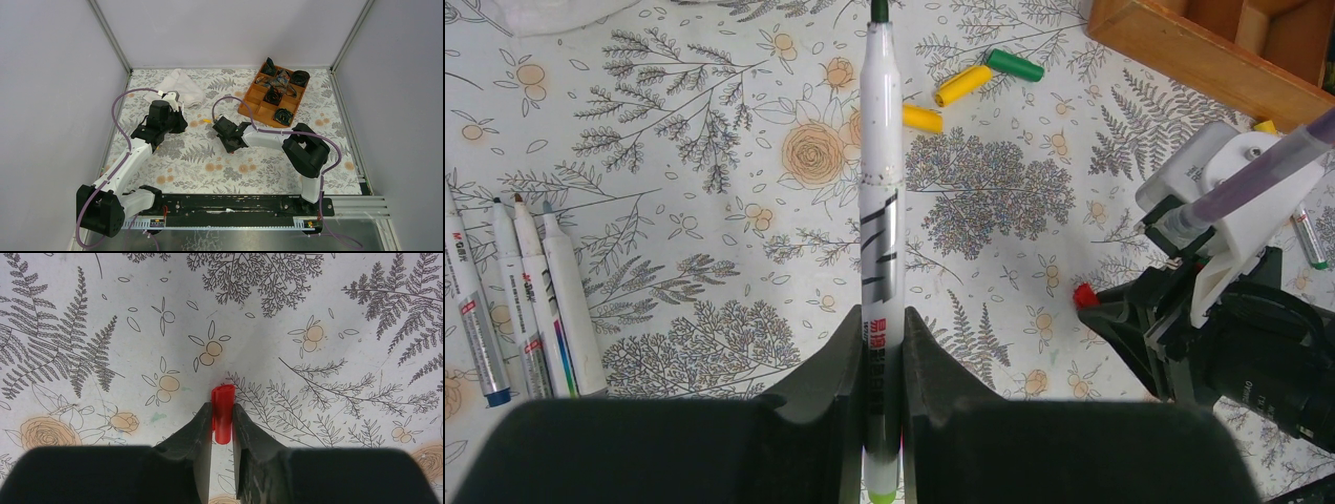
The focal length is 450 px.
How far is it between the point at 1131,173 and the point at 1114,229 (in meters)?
0.046

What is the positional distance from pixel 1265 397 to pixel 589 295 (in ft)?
1.120

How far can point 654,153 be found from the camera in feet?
0.853

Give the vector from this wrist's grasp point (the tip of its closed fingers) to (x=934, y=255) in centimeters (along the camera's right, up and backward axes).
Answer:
(3.0, 2.0, -15.5)

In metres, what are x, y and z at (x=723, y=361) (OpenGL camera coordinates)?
(-0.100, -0.063, -0.269)

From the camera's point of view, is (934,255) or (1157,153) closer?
(934,255)

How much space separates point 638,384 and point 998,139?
0.276 meters

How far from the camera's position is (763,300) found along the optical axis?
275 mm

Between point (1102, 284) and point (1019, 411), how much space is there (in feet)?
1.117

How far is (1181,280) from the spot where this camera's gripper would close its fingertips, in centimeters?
15.5

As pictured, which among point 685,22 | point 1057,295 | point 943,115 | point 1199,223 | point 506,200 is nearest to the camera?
point 1199,223

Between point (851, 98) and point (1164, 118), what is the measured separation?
0.831ft

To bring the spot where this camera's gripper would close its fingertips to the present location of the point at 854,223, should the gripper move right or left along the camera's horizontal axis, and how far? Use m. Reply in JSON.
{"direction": "left", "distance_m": 0.021}

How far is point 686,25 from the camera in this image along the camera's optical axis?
26.5cm

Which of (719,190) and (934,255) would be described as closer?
(719,190)

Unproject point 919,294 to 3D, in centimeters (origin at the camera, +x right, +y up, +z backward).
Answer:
(1.8, -2.5, -30.1)

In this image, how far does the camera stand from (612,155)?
254 mm

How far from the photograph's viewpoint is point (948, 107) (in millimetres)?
308

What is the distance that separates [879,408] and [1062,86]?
0.307 meters

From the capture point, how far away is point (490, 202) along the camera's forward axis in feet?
0.783

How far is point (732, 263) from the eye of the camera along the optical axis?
0.270 m

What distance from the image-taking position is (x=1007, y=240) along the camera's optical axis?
1.047 ft

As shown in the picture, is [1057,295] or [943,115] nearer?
[943,115]

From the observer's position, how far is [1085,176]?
0.337 meters

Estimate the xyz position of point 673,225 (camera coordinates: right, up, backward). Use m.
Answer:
(-0.128, 0.018, -0.262)

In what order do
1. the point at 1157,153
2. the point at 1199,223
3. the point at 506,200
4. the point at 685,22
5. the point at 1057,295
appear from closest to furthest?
the point at 1199,223 → the point at 506,200 → the point at 685,22 → the point at 1057,295 → the point at 1157,153

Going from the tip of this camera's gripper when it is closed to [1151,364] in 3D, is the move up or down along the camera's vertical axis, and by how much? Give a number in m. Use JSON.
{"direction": "down", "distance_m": 0.042}
